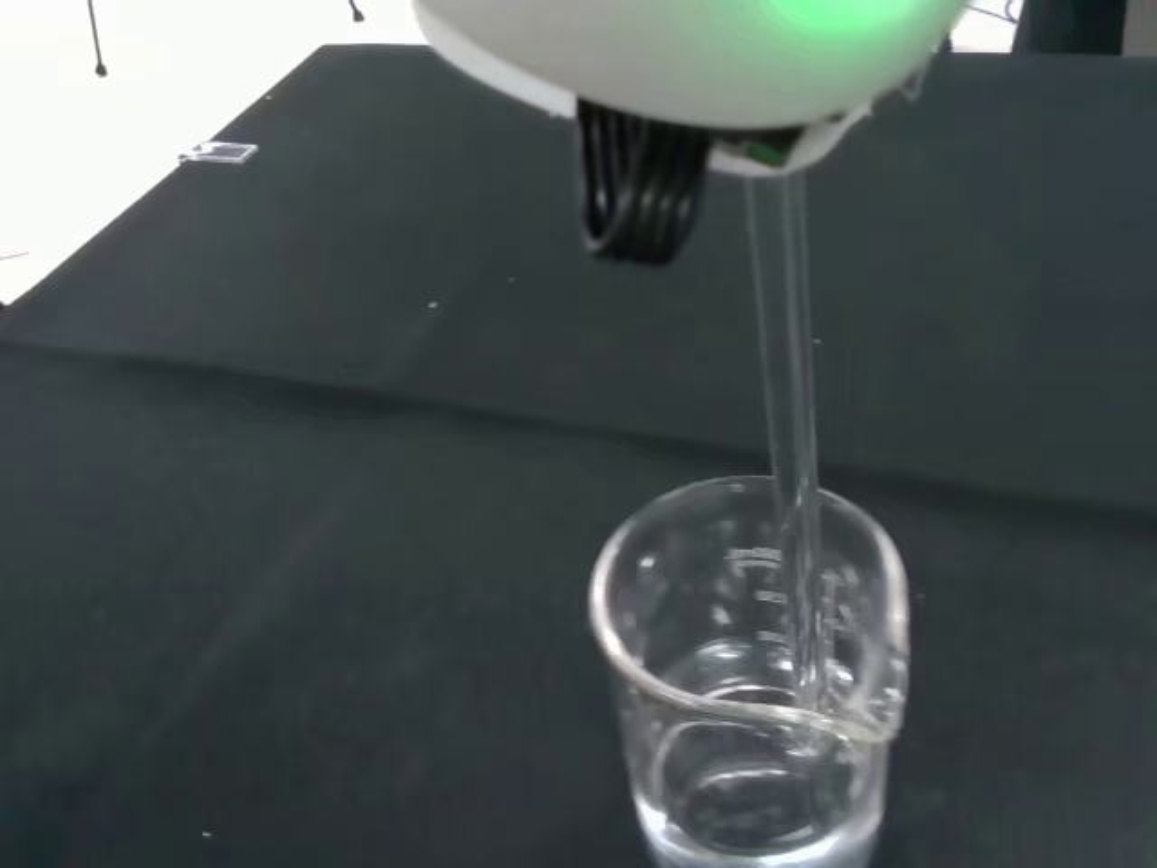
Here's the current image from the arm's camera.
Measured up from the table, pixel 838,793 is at 3.7 centimetres.
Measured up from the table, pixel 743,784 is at 4.3 centimetres.
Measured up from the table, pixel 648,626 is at 6.9 centimetres.
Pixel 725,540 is 8.0 centimetres above the table.
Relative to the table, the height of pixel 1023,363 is 0.0 centimetres.
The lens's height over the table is 28.5 centimetres.
